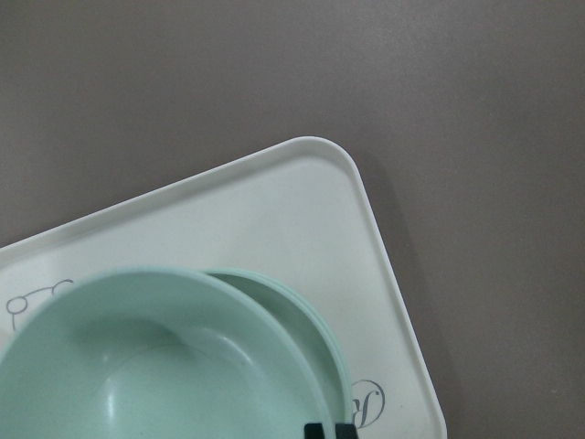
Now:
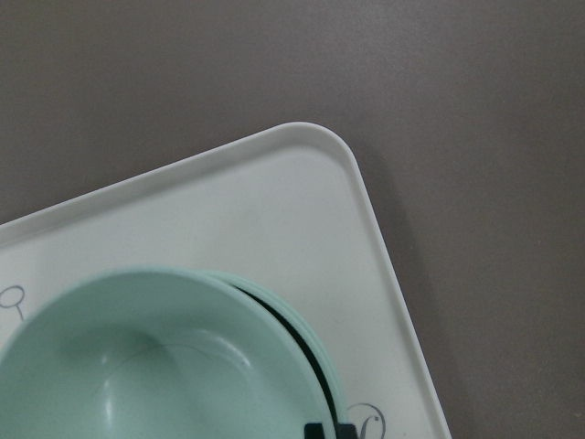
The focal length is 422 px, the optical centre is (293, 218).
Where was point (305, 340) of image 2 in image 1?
[315, 326]
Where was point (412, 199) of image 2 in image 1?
[409, 203]
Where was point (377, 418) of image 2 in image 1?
[377, 392]
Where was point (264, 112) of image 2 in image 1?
[278, 126]
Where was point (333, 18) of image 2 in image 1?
[338, 40]
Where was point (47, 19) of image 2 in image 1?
[86, 45]
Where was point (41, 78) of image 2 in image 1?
[83, 98]
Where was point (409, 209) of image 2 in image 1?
[406, 212]
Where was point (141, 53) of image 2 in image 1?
[169, 75]
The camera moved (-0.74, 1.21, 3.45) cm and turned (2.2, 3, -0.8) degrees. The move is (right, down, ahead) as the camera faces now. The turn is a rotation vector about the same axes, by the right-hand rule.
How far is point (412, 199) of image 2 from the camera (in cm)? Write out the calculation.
Match in image 1: (409, 203)
Lens distortion: small
Corrected for the turn = (409, 203) rotated by (-2.2, -3, 0.8) degrees = (386, 221)
Disparity in x = 386 − 412 = -26 px
Pixels from centre = 386 − 293 = 93 px
Depth = (focal length × move right − pixels from centre × move ahead) / disparity = (422 × (-0.74) − 93 × 3.45) / (-26) = (-312.28 − 320.85) / (-26) = -633.13 / (-26) = 24.4 cm
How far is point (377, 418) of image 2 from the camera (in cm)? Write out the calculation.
Match in image 1: (377, 392)
Lens distortion: small
Corrected for the turn = (377, 392) rotated by (-2.2, -3, 0.8) degrees = (353, 411)
Disparity in x = 353 − 377 = -24 px
Pixels from centre = 353 − 293 = 60 px
Depth = (focal length × move right − pixels from centre × move ahead) / disparity = (422 × (-0.74) − 60 × 3.45) / (-24) = (-312.28 − 207) / (-24) = -519.28 / (-24) = 21.6 cm
